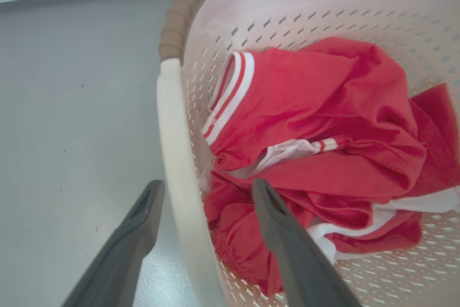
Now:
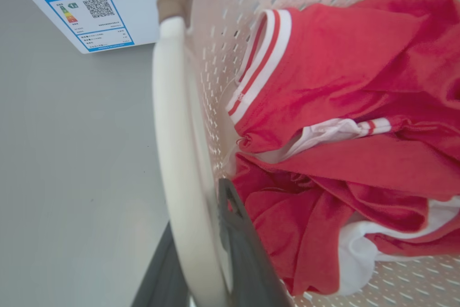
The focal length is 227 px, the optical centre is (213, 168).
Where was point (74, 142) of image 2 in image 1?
[83, 169]
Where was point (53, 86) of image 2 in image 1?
[64, 120]
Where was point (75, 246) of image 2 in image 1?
[80, 266]
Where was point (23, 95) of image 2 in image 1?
[35, 128]
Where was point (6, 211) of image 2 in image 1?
[13, 235]
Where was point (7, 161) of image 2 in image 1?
[16, 187]
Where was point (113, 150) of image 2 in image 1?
[119, 176]
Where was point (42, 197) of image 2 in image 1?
[50, 221]
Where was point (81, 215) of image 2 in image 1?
[87, 236]
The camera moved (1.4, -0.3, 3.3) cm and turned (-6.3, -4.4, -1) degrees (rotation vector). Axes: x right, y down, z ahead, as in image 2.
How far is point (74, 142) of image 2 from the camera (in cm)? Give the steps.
Match in image 1: (83, 169)
Lens distortion: small
Without the rotation = (83, 169) rotated by (6.3, 4.4, 1) degrees = (105, 142)
Shift in x = 105 − 74 = 31 px
Pixels from centre = 105 − 213 = -108 px
Depth = (focal length × move right − pixels from centre × move ahead) ÷ shift = (227 × 1.4 − (-108) × 3.3) ÷ 31 = (317.8 − (-356.4)) ÷ 31 = 674.2 ÷ 31 = 21.7 cm
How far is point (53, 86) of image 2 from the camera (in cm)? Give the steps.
Match in image 1: (64, 120)
Lens distortion: small
Without the rotation = (64, 120) rotated by (6.3, 4.4, 1) degrees = (85, 94)
Shift in x = 85 − 53 = 32 px
Pixels from centre = 85 − 213 = -128 px
Depth = (focal length × move right − pixels from centre × move ahead) ÷ shift = (227 × 1.4 − (-128) × 3.3) ÷ 32 = (317.8 − (-422.4)) ÷ 32 = 740.2 ÷ 32 = 23.1 cm
